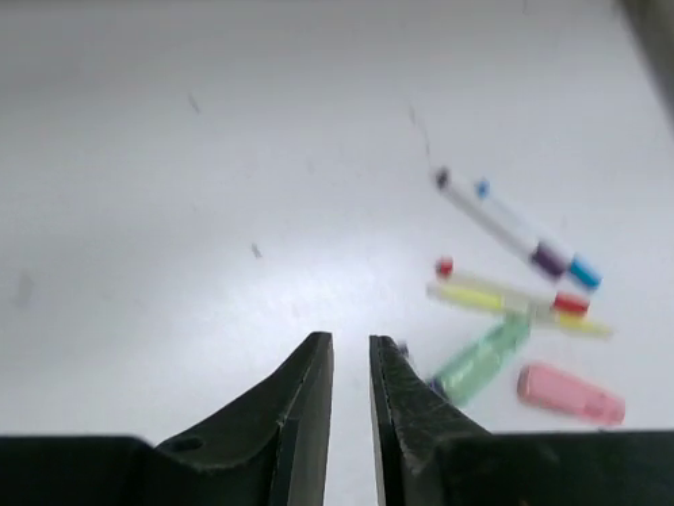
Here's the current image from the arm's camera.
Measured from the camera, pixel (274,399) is 0.095 meters away.
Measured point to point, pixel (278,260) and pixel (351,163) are 0.094 meters apart.
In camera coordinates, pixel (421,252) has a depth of 0.383 meters.
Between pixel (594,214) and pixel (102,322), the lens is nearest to pixel (102,322).
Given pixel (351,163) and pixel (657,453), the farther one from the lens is pixel (351,163).
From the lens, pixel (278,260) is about 0.356 meters away.
